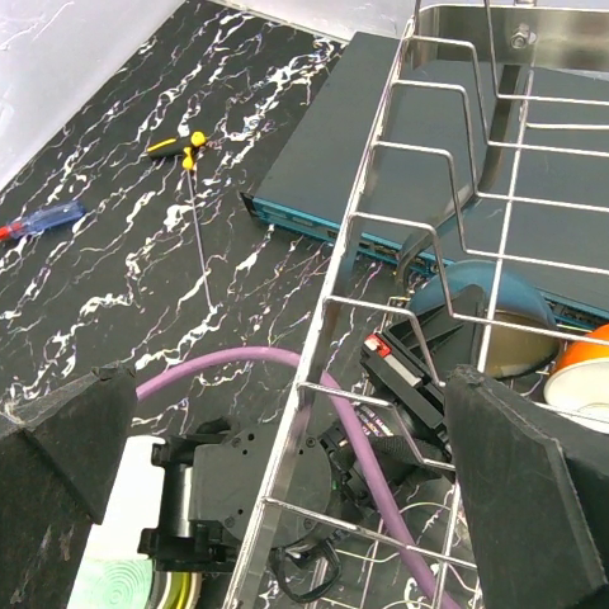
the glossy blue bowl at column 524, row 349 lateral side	Right
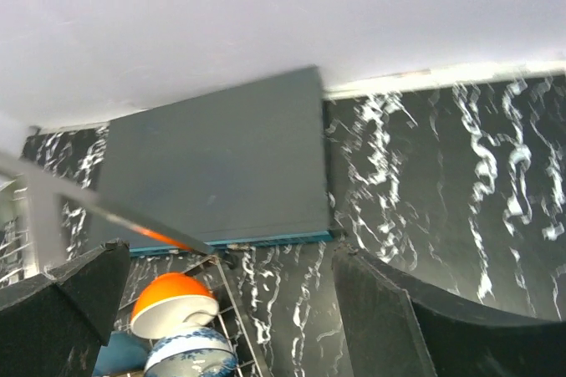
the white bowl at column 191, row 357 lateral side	Left
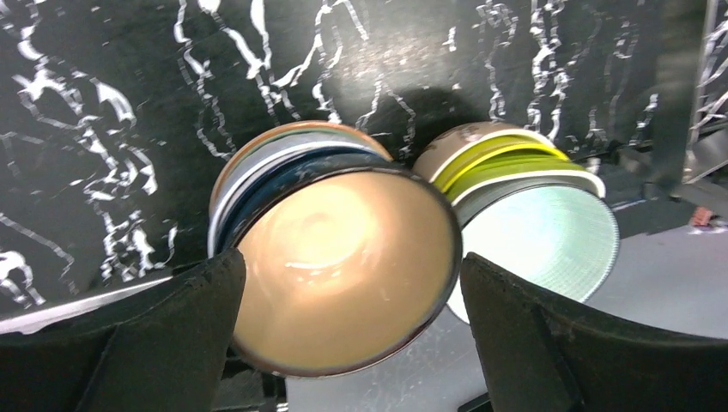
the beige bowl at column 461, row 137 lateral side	Right
